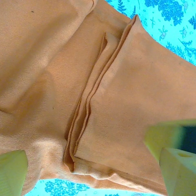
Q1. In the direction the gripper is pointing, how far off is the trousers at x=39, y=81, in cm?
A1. 12.7 cm

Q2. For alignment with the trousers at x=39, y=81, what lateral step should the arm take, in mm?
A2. Left: 68 mm

